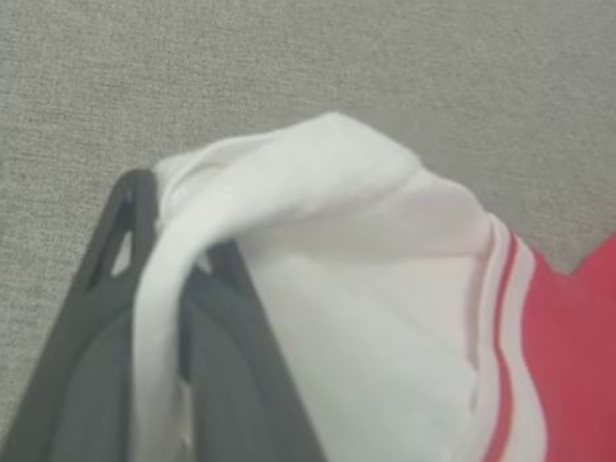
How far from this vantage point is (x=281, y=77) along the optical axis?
271mm

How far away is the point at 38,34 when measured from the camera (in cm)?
24.2

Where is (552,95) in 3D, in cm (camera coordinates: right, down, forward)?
(11.0, -6.3, 32.0)

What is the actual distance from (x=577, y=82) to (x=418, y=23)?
0.08m

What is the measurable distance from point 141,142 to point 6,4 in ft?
0.30

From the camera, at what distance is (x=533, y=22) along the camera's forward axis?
1.186 ft

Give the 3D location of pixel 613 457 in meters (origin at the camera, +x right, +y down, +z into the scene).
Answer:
(0.086, 0.064, 0.216)

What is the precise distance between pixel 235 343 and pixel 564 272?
20.6 cm

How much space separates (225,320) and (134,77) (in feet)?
0.62

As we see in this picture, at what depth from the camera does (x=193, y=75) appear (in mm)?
255

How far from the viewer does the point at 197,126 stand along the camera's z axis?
24.0 cm

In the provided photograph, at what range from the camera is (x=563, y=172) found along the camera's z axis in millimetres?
290

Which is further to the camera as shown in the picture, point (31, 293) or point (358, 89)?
point (358, 89)

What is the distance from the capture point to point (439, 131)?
0.28m

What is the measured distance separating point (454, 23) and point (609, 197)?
0.11 m

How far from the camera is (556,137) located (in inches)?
11.85

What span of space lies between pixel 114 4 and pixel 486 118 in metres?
0.17

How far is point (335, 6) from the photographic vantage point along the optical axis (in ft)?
1.03

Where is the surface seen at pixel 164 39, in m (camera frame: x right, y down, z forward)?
(-0.059, -0.080, 0.263)

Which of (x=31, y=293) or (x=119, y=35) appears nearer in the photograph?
(x=31, y=293)
